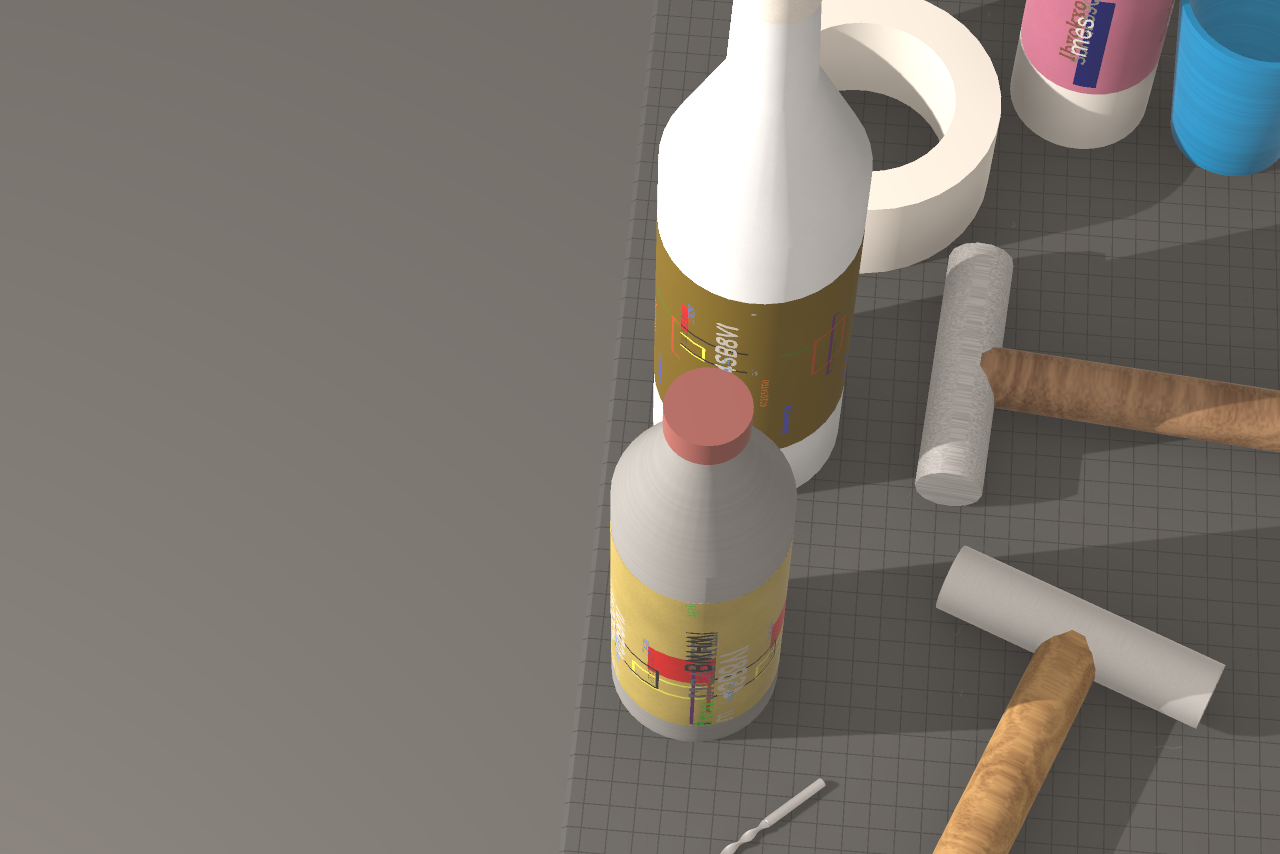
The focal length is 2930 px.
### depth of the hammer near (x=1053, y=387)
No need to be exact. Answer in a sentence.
The depth is 118 cm.

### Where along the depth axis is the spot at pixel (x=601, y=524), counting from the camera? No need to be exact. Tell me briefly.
Roughly 117 cm from the viewpoint.

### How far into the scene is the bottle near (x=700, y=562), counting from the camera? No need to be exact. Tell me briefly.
About 100 cm from the camera.

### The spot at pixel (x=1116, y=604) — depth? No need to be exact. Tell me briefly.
Close to 116 cm.

